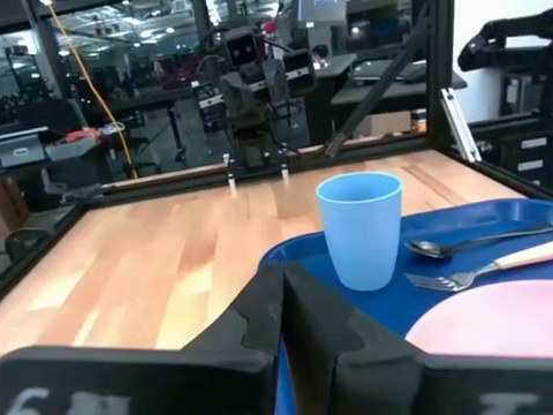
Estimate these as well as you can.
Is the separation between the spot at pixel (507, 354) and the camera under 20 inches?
yes
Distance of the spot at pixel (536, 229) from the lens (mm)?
440
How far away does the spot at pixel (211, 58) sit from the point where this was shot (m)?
0.577
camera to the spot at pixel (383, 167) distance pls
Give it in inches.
29.4
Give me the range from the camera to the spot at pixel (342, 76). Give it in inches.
52.5
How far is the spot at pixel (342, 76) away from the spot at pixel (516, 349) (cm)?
119.0
